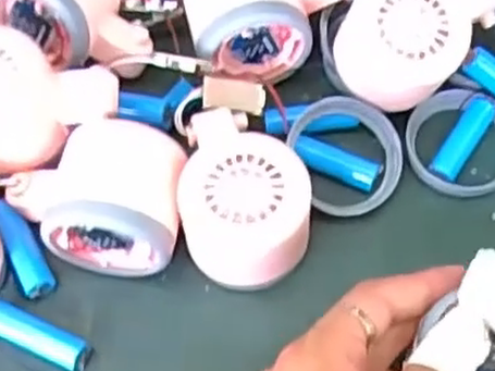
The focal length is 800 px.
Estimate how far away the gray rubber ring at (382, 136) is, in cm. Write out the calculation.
Edges: (344, 96), (344, 217)
True size ≈ 6.1 cm
Apparent size = 217 - 96 = 121 px
Depth = focal length * true size / apparent size = 800 * 6.1 / 121 = 40.3 cm
